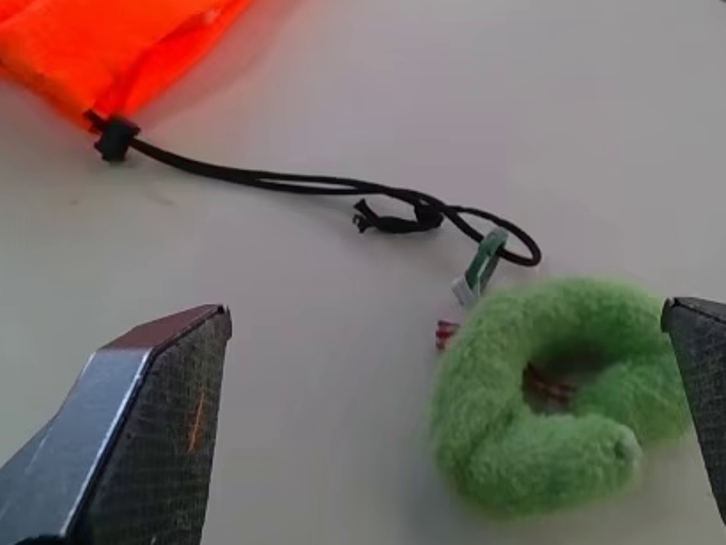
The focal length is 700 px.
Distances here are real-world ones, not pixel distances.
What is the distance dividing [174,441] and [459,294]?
4.75 inches

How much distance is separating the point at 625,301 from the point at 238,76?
0.519ft

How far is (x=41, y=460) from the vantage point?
0.064m

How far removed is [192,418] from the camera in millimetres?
85

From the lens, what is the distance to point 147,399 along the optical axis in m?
0.072

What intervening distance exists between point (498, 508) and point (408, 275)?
7.3cm

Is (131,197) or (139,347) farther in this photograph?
(131,197)

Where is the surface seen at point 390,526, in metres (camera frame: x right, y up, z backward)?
(0.006, -0.053, -0.144)

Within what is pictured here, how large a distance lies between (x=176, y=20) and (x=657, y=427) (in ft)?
0.647

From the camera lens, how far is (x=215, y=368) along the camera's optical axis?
0.096 metres

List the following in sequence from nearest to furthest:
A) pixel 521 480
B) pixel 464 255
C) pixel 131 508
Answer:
pixel 131 508
pixel 521 480
pixel 464 255

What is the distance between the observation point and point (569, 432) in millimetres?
138

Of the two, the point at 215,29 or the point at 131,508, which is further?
the point at 215,29

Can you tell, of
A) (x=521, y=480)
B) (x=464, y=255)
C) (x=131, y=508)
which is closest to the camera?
(x=131, y=508)

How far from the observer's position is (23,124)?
23.2 centimetres

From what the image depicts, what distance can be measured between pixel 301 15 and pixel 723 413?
0.770 feet

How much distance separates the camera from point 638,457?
5.20 inches

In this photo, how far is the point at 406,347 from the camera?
0.583 ft

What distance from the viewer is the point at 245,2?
0.909ft

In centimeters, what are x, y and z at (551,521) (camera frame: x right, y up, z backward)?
(4.0, -5.3, -14.5)

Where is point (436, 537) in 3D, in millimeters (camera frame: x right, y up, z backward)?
(15, -55, -143)

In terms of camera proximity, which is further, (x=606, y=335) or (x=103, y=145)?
(x=103, y=145)
